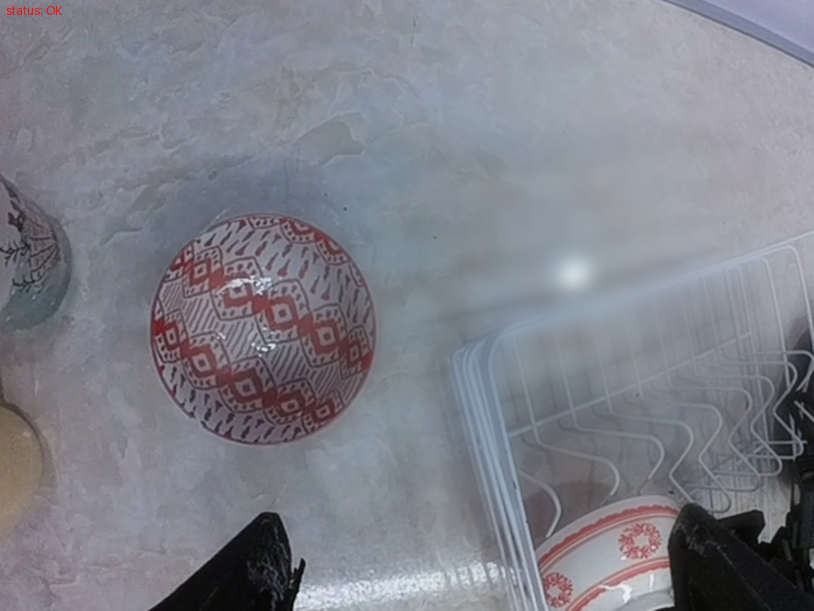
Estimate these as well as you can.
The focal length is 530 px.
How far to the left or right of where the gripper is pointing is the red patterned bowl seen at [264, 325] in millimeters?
105 to the left
